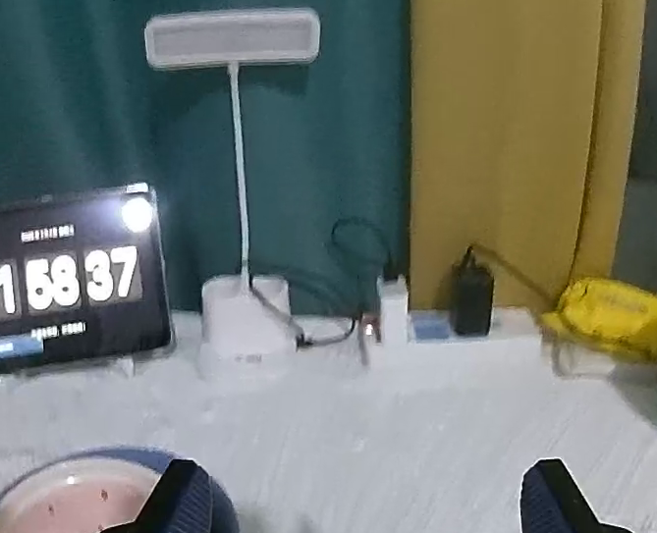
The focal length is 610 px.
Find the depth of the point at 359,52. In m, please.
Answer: 0.555 m
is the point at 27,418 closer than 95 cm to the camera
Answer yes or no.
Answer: Yes
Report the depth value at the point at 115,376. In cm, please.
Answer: 56.6 cm
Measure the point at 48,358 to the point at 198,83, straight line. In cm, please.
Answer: 30.6 cm
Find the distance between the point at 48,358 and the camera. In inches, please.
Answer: 21.4 in
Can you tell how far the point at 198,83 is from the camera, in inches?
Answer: 22.0 in
